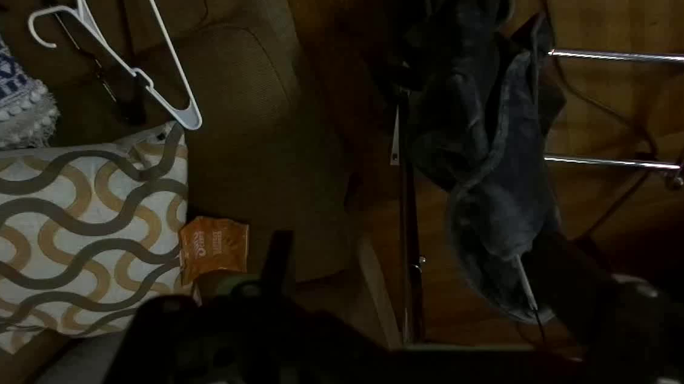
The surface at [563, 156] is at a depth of one hundred twenty-two centimetres.
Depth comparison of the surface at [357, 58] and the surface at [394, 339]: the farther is the surface at [394, 339].
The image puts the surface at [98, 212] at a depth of seventy centimetres.
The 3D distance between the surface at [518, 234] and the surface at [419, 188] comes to eighty-seven centimetres.
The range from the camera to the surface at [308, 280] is ninety-seven centimetres.
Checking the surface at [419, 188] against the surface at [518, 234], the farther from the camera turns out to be the surface at [419, 188].
